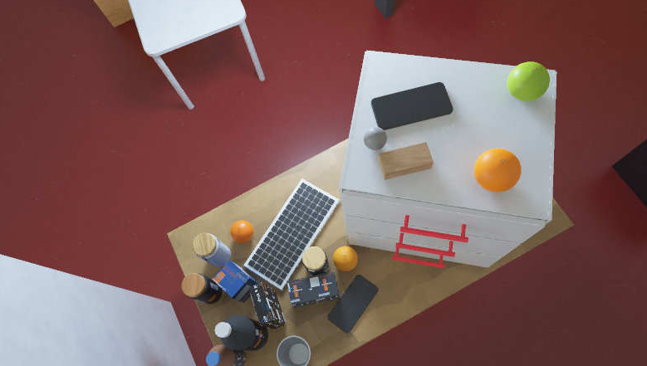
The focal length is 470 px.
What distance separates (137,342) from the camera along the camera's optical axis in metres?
1.477

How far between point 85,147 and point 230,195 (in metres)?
0.791

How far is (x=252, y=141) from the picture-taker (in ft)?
7.244

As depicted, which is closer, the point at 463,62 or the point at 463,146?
the point at 463,146

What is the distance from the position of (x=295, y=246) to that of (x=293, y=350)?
0.275 meters

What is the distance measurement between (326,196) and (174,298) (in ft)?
3.340

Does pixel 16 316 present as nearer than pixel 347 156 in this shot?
No

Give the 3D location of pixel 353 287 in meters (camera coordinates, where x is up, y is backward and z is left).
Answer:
(-0.281, -1.250, -0.080)

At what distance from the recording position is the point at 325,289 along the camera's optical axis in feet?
3.890

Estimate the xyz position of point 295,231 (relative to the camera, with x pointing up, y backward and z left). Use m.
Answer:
(-0.138, -1.307, 0.079)

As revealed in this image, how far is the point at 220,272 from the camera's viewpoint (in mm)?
1178

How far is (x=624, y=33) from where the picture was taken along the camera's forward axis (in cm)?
224.5

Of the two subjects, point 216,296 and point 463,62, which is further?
point 216,296

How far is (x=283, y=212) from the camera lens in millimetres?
1331

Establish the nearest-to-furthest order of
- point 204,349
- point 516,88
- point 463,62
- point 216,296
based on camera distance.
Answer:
point 516,88 < point 463,62 < point 216,296 < point 204,349

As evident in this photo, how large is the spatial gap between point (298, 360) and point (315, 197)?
444mm

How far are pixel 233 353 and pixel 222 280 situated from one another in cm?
17.8

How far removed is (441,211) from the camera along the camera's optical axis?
87.9 cm

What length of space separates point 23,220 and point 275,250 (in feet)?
5.045

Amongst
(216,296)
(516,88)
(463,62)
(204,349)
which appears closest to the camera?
(516,88)

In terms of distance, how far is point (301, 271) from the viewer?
1284 millimetres

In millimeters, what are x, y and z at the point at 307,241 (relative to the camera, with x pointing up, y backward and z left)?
(-164, -1295, 44)

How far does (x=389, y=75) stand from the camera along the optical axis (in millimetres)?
978
